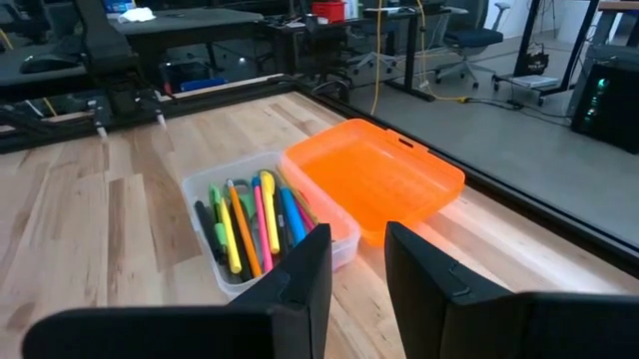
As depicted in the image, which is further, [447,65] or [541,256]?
[447,65]

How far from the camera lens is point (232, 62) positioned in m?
3.95

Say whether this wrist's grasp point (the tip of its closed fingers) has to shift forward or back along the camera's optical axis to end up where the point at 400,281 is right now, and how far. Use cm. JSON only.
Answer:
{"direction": "back", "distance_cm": 2.6}

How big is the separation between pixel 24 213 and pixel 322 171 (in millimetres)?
389

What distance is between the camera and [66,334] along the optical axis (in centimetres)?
3.4

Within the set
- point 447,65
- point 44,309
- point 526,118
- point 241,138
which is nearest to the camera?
point 44,309

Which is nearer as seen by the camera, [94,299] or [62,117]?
[94,299]

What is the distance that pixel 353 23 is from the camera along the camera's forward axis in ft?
8.61

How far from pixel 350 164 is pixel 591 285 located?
0.28 meters

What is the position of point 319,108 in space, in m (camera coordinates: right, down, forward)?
(-0.013, -0.155, 0.690)

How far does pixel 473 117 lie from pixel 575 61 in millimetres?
1073

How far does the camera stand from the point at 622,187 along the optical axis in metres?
1.91

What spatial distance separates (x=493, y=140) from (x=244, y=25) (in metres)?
2.19

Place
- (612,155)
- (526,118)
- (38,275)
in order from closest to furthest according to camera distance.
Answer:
(38,275) < (612,155) < (526,118)

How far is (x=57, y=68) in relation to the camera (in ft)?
2.81

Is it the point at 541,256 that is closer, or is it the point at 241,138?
the point at 541,256

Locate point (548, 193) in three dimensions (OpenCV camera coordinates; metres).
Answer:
(1.330, 0.080, 1.903)

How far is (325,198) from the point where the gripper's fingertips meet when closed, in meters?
0.24

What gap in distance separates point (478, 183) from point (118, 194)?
1.561ft

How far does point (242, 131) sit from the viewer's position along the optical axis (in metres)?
0.60

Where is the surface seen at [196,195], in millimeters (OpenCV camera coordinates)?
(-158, 19, 395)

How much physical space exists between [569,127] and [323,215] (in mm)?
3091

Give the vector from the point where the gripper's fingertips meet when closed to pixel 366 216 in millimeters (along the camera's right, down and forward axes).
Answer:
(36, 22, 249)

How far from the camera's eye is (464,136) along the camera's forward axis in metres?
2.61

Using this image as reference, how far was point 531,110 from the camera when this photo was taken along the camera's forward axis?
2.98 meters

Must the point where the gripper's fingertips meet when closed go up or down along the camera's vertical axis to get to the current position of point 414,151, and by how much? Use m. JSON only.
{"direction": "up", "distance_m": 0.056}

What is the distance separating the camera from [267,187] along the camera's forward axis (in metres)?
0.39
